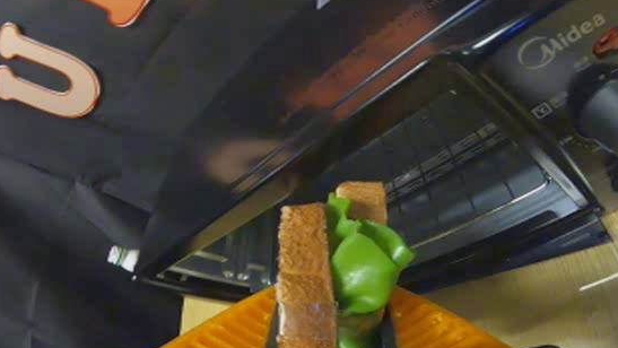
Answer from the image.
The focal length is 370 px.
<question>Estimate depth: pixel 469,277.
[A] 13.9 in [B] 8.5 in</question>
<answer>[B] 8.5 in</answer>
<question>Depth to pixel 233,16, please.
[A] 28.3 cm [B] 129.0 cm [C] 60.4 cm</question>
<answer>[C] 60.4 cm</answer>
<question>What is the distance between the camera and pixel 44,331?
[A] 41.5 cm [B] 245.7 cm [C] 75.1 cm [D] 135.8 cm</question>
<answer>[C] 75.1 cm</answer>
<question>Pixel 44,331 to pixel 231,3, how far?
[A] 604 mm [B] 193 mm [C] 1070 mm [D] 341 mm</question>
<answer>[C] 1070 mm</answer>
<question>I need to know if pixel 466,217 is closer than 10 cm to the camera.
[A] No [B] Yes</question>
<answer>[A] No</answer>
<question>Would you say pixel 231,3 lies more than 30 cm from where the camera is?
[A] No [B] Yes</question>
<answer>[B] Yes</answer>
